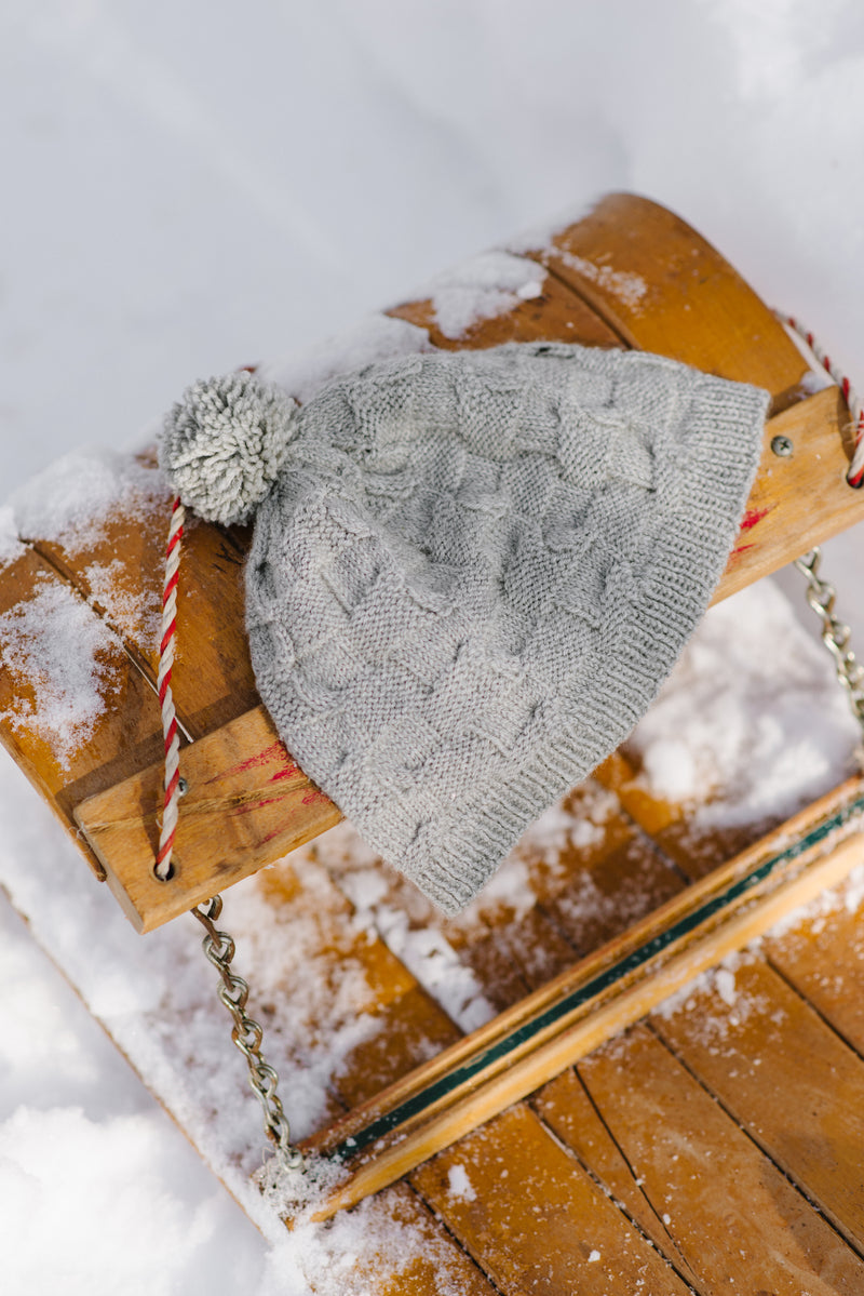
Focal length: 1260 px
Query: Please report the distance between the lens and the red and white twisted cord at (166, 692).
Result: 49.1 centimetres
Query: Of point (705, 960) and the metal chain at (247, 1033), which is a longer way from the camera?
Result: point (705, 960)
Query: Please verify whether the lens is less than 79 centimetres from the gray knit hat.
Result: yes
